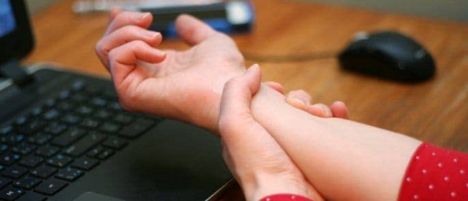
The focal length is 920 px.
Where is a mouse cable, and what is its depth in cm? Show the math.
Location: (288, 57)
Endpoints: (244, 57), (337, 56)
Apparent span = √((337 − 244)² + (57 − 56)²) = 93 px
Actual span ≈ 10.1 cm
Depth = focal length × actual span ÷ apparent span = 920 × 10.1 ÷ 93 = 99.9 cm
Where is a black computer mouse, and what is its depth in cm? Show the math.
Location: (388, 56)
Endpoints: (343, 50), (434, 64)
Apparent span = √((434 − 343)² + (64 − 50)²) = 92 px
Actual span ≈ 9.4 cm
Depth = focal length × actual span ÷ apparent span = 920 × 9.4 ÷ 92 = 94.0 cm
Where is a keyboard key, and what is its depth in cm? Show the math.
Location: (85, 144)
Endpoints: (66, 154), (103, 134)
Apparent span = √((103 − 66)² + (154 − 134)²) = 42 px
Actual span ≈ 3.7 cm
Depth = focal length × actual span ÷ apparent span = 920 × 3.7 ÷ 42 = 81.0 cm
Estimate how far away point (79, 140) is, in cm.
81.5
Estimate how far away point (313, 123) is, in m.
0.748
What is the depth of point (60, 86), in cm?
92.3
